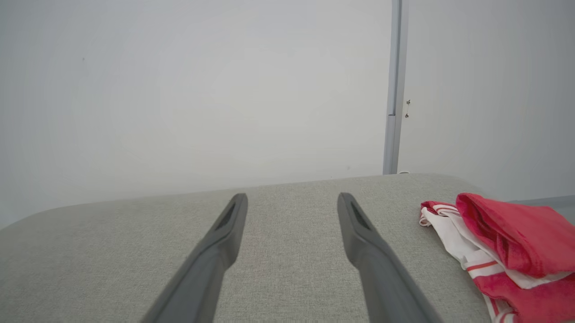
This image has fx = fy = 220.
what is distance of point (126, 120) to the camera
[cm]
around 60.9cm
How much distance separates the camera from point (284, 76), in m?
around 0.575m
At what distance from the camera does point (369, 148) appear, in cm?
around 65.2cm
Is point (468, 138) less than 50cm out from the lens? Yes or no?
no
